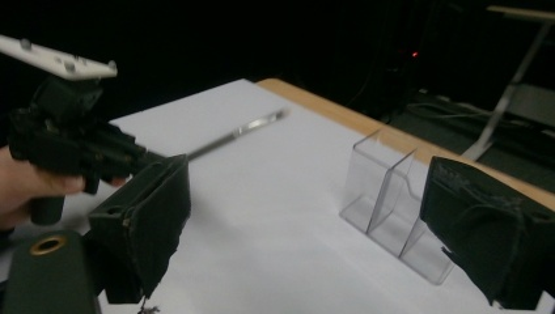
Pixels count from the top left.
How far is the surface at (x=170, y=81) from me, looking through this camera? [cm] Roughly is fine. Around 116 cm.
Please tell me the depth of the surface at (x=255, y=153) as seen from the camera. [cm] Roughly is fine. Around 45 cm.
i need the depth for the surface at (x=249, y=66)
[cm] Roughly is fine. Around 152 cm.
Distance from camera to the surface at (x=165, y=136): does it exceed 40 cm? yes
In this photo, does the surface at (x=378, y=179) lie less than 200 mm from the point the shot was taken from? no
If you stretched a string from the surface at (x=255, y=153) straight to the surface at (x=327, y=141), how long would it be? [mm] About 125 mm, straight-line.
